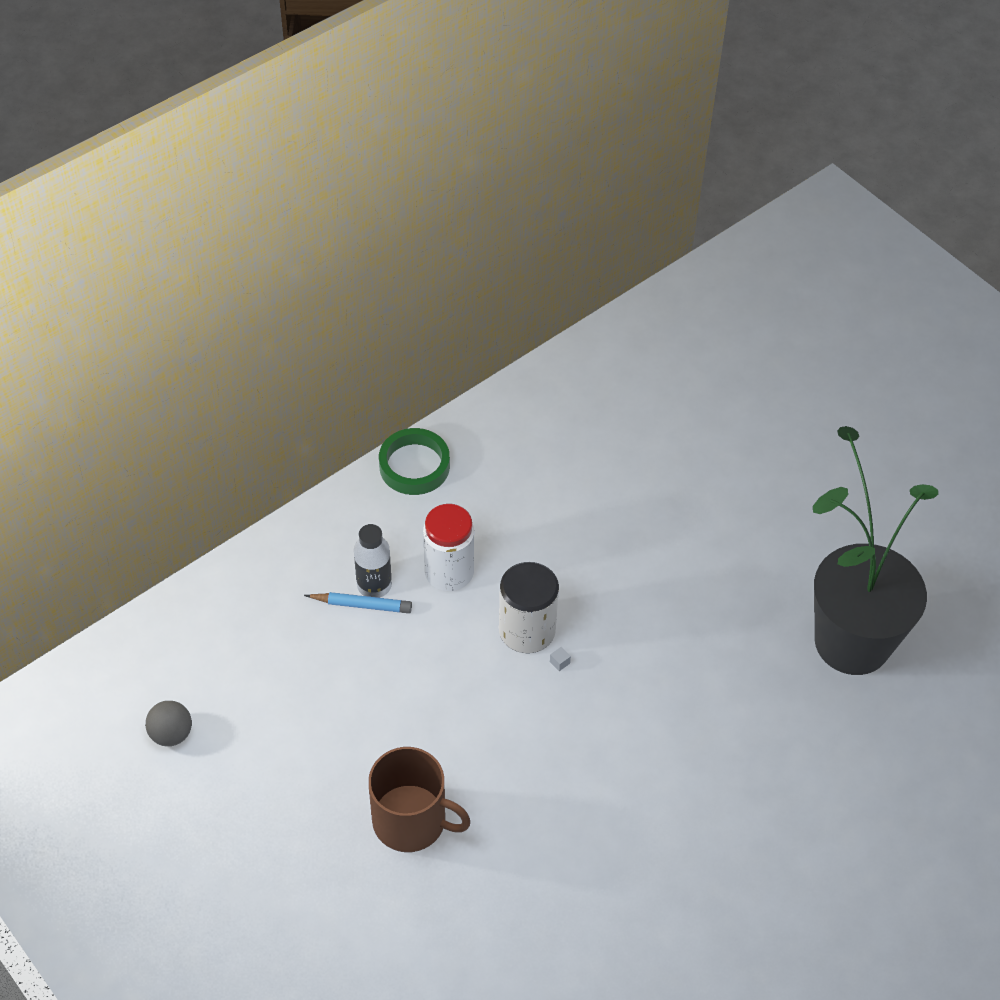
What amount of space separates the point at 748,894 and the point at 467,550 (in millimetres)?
553

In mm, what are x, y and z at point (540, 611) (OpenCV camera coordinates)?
(50, 139, 2217)

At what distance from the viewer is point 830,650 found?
7.405 ft

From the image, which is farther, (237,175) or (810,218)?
(810,218)

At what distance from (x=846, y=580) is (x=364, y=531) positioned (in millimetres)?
608

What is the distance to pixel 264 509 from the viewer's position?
2.931 metres

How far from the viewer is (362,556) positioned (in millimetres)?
2275

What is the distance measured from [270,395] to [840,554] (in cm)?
94.6

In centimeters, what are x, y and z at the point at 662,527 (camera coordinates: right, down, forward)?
(22.0, 3.7, 241.8)

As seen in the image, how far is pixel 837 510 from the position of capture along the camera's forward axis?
8.001 feet

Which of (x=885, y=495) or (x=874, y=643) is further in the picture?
(x=885, y=495)

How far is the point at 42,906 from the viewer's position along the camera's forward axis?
2091 millimetres

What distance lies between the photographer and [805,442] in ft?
8.220

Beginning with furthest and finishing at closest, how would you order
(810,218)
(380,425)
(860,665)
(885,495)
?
1. (380,425)
2. (810,218)
3. (885,495)
4. (860,665)

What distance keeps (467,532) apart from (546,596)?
134mm

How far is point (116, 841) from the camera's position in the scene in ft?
7.021

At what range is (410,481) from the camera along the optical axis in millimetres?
2426
